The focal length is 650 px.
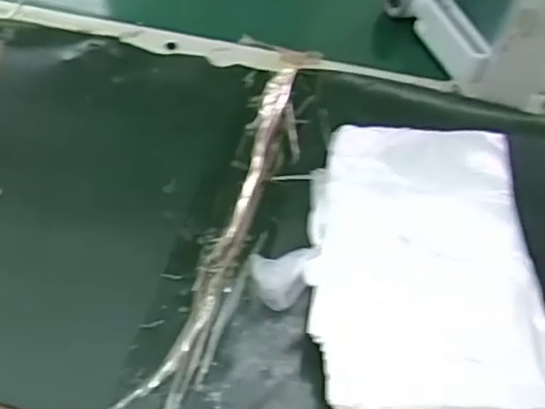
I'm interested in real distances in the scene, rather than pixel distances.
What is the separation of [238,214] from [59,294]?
0.559 ft

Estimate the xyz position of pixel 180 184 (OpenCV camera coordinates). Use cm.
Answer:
(-8.1, -1.7, 57.4)

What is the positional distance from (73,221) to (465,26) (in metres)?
0.42

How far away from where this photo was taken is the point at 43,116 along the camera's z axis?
0.60 meters

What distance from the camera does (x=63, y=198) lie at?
1.837 feet

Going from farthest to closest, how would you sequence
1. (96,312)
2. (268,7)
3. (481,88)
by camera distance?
(268,7)
(481,88)
(96,312)

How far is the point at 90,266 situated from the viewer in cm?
54.8

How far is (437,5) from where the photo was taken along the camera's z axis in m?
0.70

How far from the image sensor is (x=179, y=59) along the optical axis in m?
0.67

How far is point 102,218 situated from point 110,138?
0.274 ft

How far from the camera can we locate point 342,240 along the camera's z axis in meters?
0.49

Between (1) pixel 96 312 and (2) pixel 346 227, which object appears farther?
(1) pixel 96 312

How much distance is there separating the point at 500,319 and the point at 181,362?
0.712ft

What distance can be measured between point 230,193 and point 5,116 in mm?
230

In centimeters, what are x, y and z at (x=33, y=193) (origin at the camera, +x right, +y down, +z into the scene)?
(-21.0, -1.0, 55.6)

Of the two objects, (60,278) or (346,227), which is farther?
(60,278)

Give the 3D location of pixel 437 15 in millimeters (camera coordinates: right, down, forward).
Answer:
(164, -190, 699)

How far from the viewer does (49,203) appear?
0.56m

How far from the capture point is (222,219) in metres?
0.55

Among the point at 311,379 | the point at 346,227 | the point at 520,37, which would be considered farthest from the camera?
the point at 520,37

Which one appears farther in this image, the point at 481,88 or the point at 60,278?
the point at 481,88

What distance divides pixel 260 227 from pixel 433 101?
8.02 inches

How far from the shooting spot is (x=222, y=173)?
575 mm
